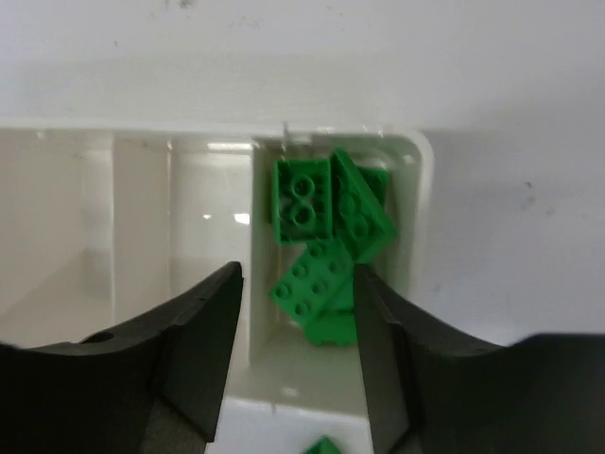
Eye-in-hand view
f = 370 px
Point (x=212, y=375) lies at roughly 0.103 m from the camera.
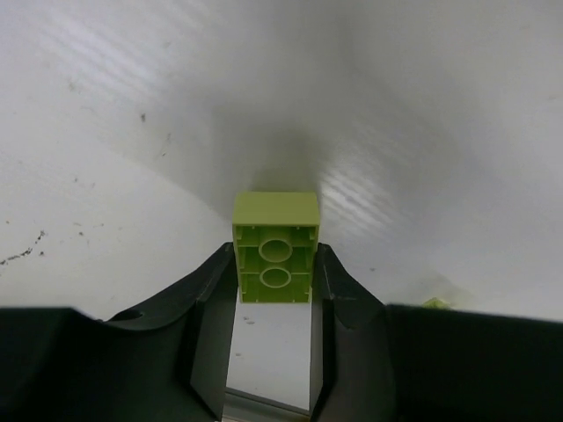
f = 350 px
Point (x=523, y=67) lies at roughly 0.117 m from the camera.
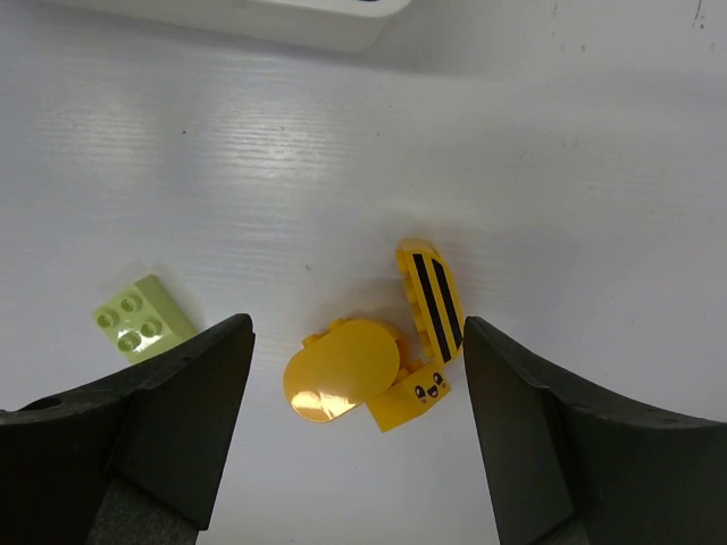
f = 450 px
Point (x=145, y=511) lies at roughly 0.082 m from the camera.
